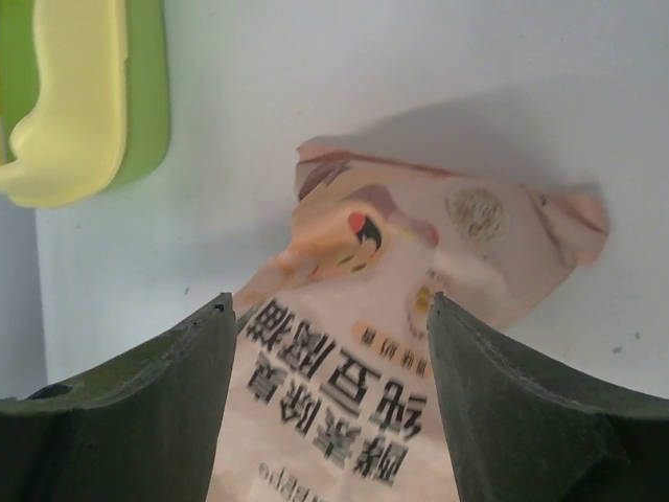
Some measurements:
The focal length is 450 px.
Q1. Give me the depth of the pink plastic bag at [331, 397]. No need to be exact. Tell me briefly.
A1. 230mm.

